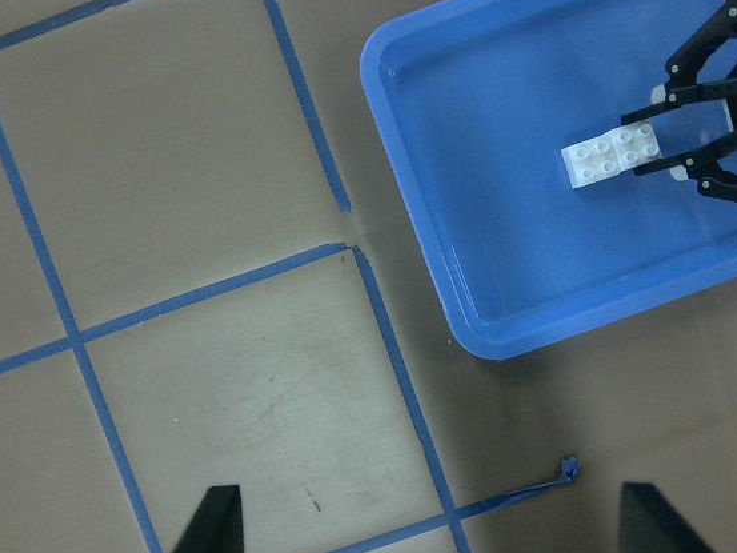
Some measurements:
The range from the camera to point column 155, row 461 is 51.3 cm.
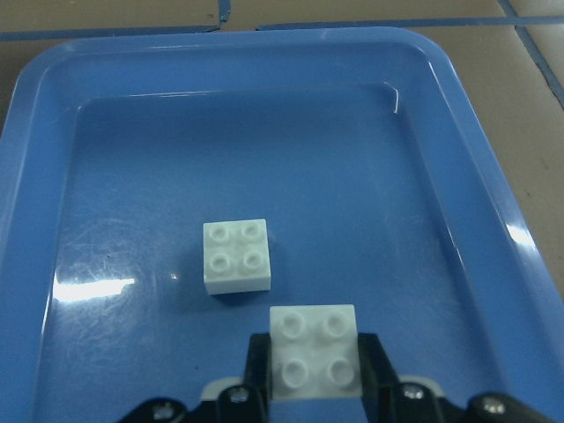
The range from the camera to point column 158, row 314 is 20.5 cm.
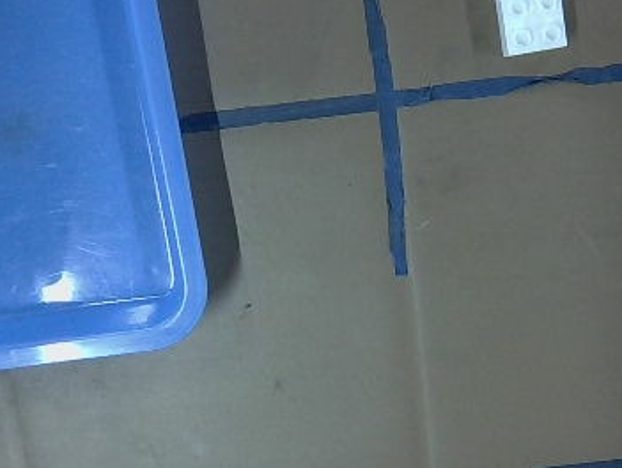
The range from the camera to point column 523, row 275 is 47.5 cm.
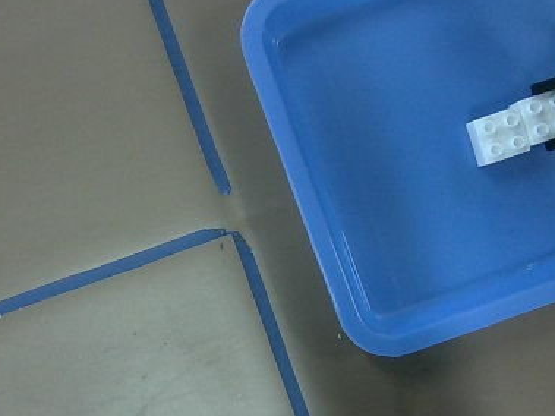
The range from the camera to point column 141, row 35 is 49.7 cm.
